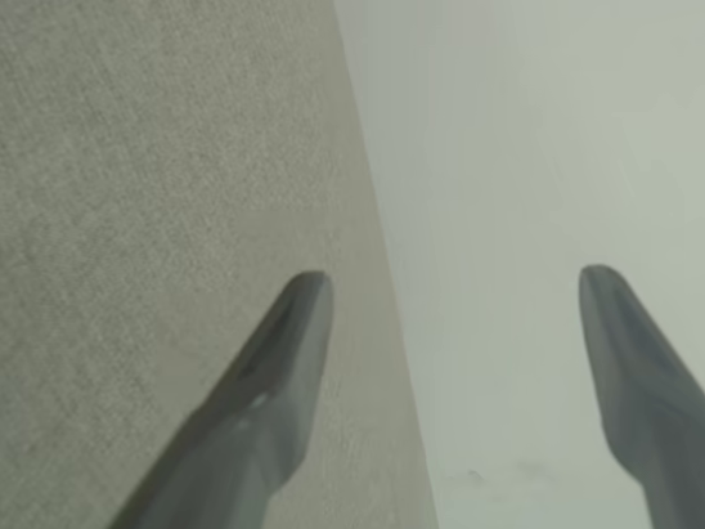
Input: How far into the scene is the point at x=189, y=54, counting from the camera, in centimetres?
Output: 21.7 cm
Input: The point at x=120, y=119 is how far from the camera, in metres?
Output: 0.189 m
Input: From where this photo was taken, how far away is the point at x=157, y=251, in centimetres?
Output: 20.4 cm
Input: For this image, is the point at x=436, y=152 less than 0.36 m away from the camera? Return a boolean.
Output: false
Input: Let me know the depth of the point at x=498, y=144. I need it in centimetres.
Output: 64.6 cm
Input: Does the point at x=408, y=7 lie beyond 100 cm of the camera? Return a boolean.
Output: false
